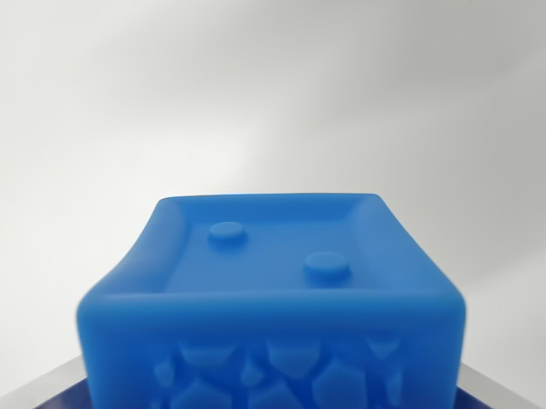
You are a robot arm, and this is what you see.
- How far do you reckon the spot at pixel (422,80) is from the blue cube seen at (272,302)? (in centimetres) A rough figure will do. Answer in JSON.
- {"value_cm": 21}
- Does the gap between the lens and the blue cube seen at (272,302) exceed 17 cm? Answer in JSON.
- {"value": false}
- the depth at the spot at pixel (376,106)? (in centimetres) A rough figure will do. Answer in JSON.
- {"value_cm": 25}
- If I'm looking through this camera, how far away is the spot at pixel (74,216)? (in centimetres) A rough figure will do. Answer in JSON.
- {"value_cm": 27}
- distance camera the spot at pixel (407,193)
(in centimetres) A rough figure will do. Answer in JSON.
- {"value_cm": 26}
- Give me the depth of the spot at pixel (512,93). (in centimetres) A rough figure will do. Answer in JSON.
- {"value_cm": 25}
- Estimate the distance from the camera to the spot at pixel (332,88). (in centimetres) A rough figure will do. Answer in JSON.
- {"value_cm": 25}
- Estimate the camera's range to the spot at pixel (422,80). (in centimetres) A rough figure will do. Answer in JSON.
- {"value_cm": 24}
